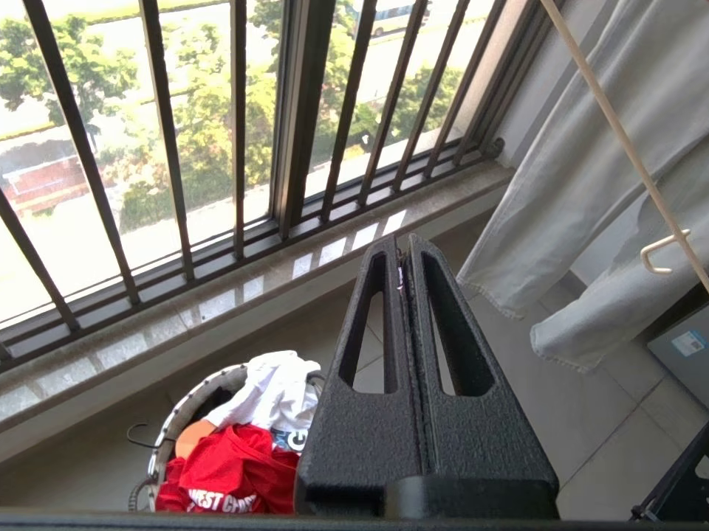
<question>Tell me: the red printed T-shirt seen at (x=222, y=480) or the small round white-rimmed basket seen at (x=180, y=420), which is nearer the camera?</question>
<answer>The red printed T-shirt</answer>
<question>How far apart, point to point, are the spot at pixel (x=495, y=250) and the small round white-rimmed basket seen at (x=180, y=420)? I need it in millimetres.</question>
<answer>742 millimetres</answer>
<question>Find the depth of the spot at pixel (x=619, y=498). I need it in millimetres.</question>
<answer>1420 millimetres</answer>
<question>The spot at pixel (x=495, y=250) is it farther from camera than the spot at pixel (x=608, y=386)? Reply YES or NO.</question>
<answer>NO</answer>
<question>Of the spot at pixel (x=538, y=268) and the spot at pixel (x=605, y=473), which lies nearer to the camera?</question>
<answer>The spot at pixel (x=538, y=268)</answer>
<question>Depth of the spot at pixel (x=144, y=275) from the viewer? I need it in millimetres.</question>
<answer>1155 millimetres</answer>
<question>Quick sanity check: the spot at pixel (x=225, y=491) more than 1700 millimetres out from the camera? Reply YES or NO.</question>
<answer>NO</answer>
